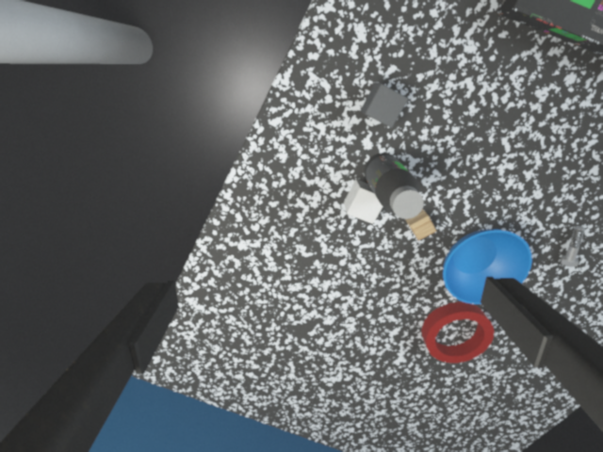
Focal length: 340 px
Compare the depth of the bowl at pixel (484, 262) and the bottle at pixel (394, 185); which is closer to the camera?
The bottle
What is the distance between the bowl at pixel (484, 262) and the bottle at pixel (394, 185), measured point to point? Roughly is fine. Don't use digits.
Twenty-five centimetres
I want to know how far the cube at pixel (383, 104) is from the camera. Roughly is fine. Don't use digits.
Thirty-eight centimetres
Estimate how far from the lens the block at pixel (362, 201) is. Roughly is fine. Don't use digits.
Forty-three centimetres
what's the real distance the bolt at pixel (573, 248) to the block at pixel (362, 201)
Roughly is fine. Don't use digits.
Thirty-two centimetres
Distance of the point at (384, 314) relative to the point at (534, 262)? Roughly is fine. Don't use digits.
Twenty-three centimetres
